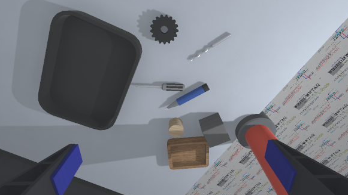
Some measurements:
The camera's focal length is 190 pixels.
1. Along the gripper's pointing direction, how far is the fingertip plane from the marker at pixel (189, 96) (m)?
Measured along the approach axis, the fingertips are short of the marker at pixel (189, 96) by 0.276 m.
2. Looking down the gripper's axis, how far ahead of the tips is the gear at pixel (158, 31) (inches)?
Projected onto the approach axis, the distance from the fingertips to the gear at pixel (158, 31) comes to 10.7 in.
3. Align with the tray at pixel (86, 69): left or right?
In the photo, the tray at pixel (86, 69) is found to the left of the gripper.
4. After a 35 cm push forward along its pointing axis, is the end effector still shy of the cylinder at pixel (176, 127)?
nope
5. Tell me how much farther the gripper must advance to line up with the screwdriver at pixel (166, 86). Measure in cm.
Measured along the approach axis, the fingertips are short of the screwdriver at pixel (166, 86) by 27.6 cm.
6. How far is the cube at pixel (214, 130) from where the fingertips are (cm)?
The cube at pixel (214, 130) lies roughly 30.4 cm from the fingertips.
